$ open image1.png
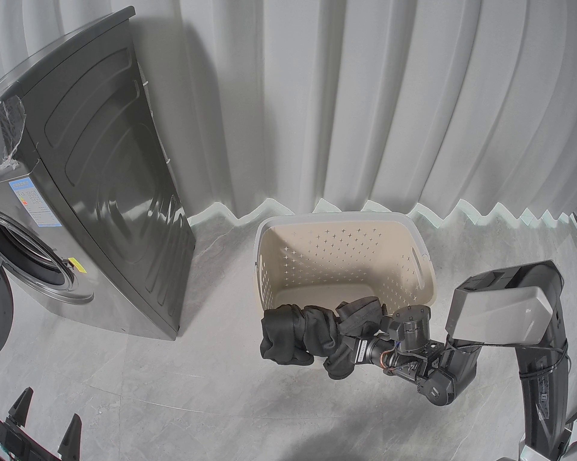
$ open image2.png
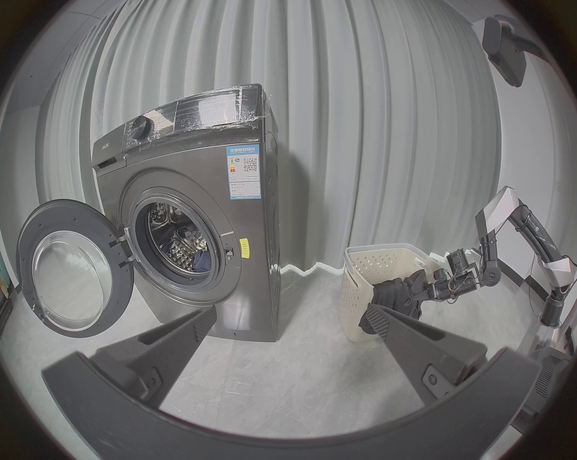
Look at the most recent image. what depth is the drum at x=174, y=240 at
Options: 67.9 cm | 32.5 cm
67.9 cm
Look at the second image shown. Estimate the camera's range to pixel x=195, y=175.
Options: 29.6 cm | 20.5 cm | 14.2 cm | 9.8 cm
29.6 cm
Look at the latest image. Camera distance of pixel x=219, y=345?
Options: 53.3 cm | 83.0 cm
53.3 cm
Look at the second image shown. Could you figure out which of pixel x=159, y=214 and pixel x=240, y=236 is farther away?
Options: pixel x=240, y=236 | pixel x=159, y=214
pixel x=159, y=214
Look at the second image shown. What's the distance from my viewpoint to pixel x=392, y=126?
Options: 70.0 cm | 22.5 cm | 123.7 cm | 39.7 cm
70.0 cm
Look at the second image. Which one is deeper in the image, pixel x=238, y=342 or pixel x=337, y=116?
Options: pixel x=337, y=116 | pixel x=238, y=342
pixel x=337, y=116
